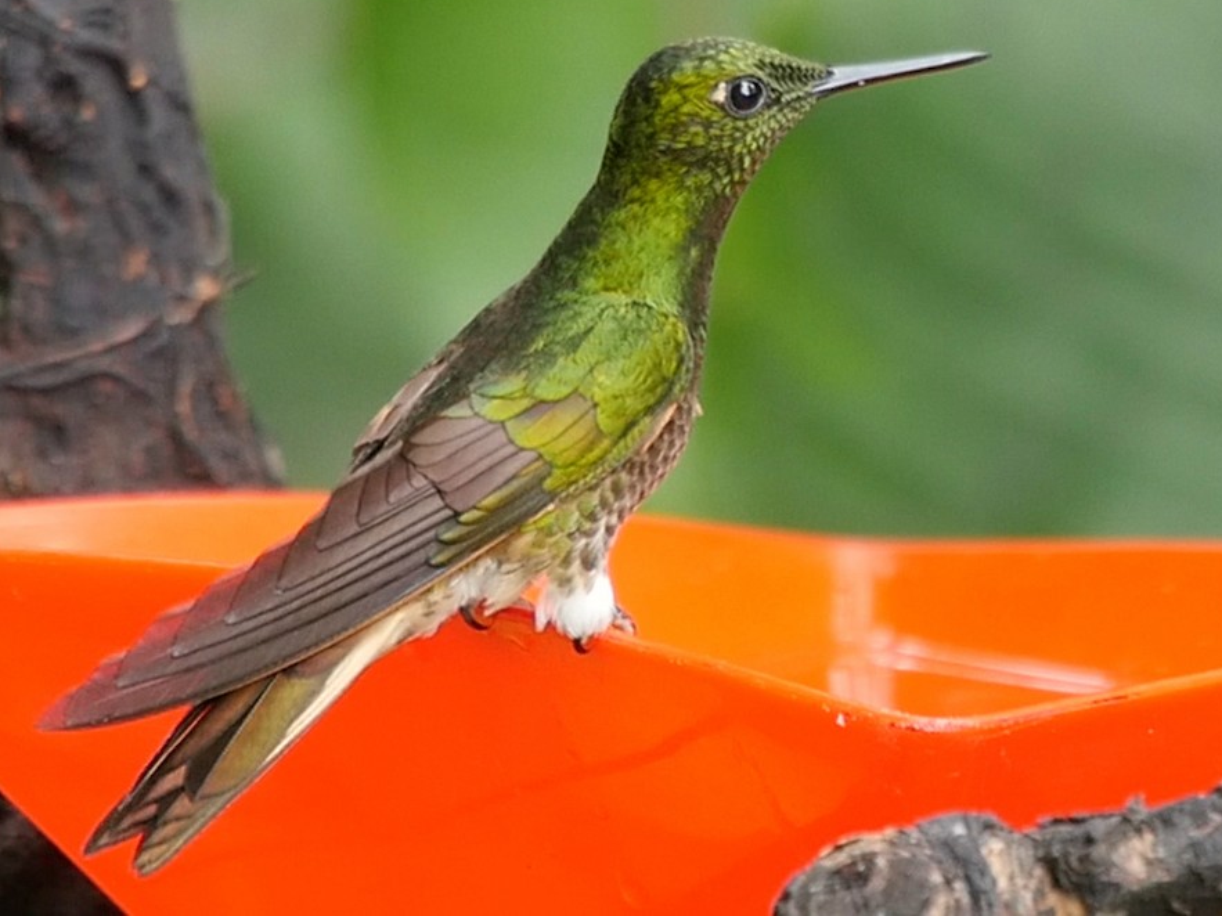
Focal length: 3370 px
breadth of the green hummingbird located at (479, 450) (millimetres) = 28
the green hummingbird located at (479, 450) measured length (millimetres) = 103
